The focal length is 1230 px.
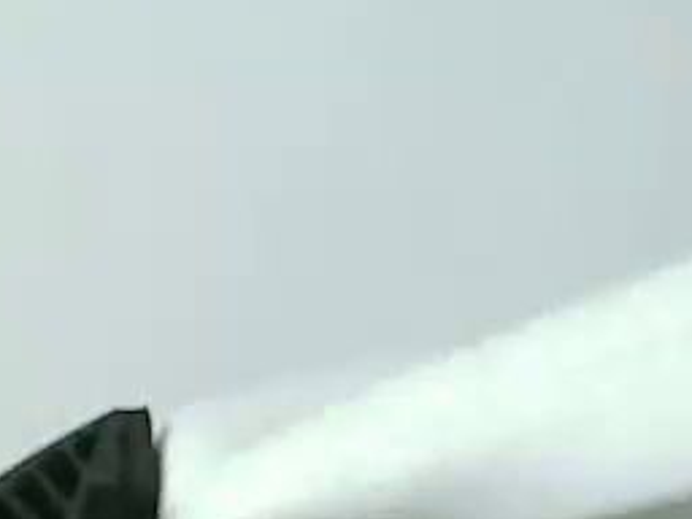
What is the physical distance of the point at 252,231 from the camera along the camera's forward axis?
0.393m

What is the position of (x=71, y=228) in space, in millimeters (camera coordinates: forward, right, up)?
(380, -86, 10)

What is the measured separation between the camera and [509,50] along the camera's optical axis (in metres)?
0.389

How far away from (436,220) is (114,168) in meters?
0.105

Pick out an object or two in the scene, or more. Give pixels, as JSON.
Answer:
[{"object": "white shirt", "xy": [671, 368]}]

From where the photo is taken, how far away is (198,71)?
1.220 feet

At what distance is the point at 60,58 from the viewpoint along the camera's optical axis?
0.362 metres

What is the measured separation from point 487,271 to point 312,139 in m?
0.075

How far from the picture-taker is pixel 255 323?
0.404 metres

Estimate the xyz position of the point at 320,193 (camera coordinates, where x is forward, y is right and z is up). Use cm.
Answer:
(39.3, -0.8, 2.1)

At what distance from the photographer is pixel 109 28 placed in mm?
362

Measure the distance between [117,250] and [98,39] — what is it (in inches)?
2.65

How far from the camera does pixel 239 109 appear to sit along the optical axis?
0.378m

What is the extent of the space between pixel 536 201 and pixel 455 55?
57 mm

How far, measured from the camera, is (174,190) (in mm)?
383
